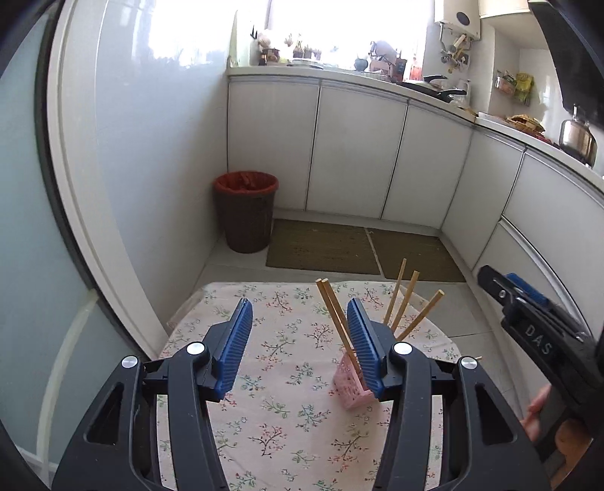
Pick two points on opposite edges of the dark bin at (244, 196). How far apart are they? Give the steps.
Actual span ~ 37.1 cm
Opposite edges: (245, 171), (245, 253)
Span in pixels = 253 - 171 = 82 px
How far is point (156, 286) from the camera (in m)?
0.54
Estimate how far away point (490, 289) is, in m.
0.13
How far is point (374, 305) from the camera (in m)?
0.48
